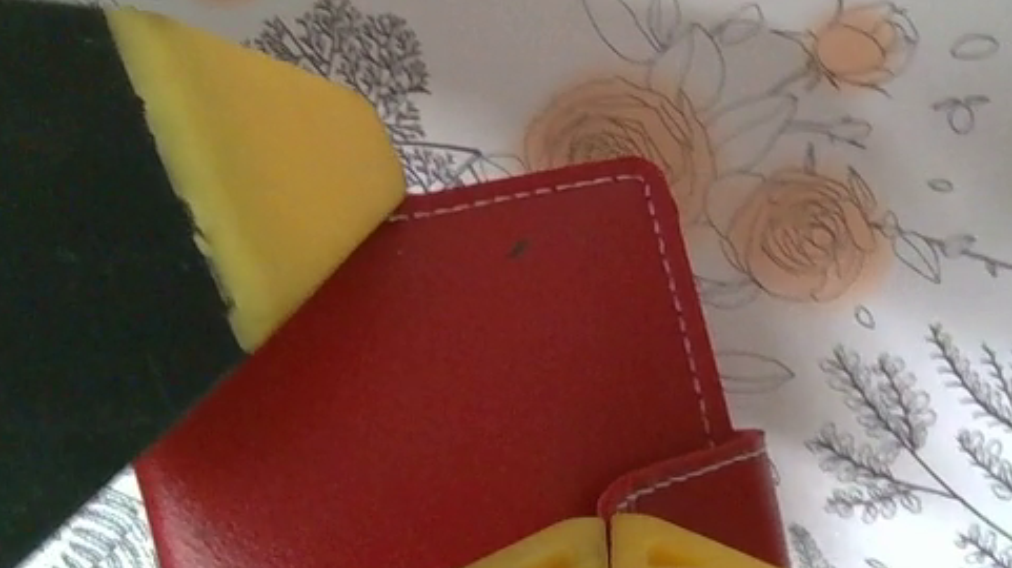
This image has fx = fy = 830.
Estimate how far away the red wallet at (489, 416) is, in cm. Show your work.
True size: about 7.2 cm
Edges: (153, 525), (710, 345)
Apparent size = sqrt((710 - 153)^2 + (525 - 345)^2) = 585 px
Depth = focal length * true size / apparent size = 830 * 7.2 / 585 = 10.2 cm
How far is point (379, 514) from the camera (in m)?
0.10
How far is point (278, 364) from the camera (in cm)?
10.1
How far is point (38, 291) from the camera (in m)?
0.07
